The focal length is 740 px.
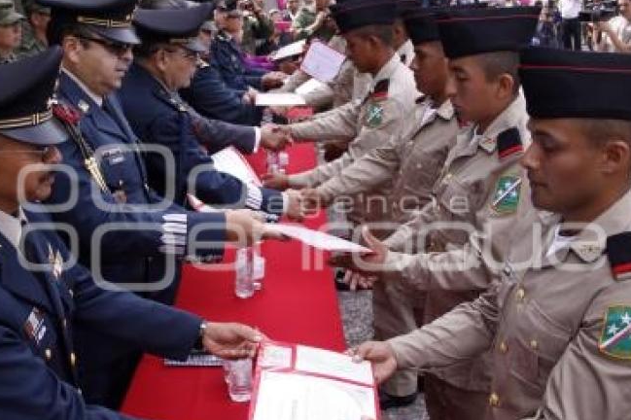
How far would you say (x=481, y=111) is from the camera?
2.91m

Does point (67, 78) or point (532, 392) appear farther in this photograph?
point (67, 78)

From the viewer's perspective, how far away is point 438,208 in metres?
3.25

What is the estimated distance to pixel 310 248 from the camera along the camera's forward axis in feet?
12.1

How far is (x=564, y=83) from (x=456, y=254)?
1.17m

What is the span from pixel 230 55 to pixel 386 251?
538cm

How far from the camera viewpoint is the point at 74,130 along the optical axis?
273cm

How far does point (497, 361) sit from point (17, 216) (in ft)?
4.55

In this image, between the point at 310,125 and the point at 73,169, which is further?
the point at 310,125

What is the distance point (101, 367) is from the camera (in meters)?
2.81

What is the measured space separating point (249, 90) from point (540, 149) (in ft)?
18.7

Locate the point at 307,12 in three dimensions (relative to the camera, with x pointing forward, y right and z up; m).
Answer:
(14.56, -0.16, 3.88)

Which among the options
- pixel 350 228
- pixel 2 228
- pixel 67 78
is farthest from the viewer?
pixel 350 228

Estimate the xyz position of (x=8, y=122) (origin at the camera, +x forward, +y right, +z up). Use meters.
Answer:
(1.64, -0.69, 0.20)

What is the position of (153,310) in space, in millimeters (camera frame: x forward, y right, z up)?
(2351, -519, -322)

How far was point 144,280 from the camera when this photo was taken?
10.6 ft

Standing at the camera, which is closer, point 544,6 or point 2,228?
point 2,228

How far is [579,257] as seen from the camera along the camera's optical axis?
74.5 inches

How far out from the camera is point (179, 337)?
2334mm

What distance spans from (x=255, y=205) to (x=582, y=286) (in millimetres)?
2263

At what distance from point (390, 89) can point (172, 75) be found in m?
1.43

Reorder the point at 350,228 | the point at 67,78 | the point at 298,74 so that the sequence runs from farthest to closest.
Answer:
the point at 298,74, the point at 350,228, the point at 67,78

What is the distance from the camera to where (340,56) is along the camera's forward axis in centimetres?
614
